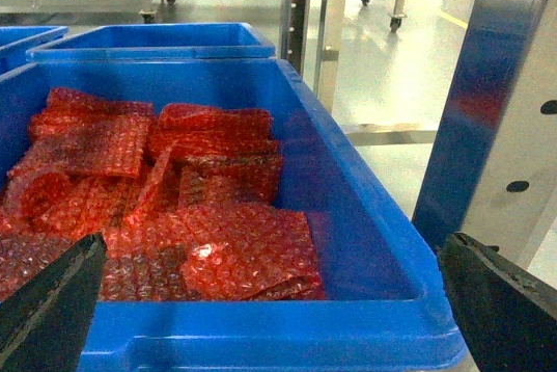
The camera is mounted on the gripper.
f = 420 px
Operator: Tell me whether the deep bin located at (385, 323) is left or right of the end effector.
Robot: Right.
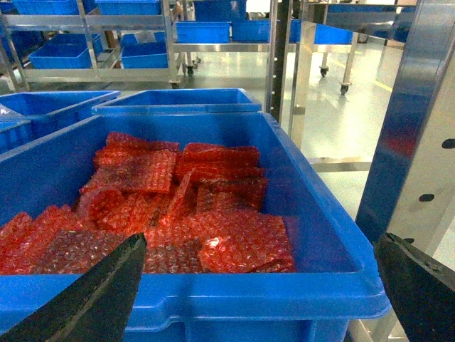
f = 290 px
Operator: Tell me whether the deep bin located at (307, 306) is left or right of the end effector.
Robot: Right.
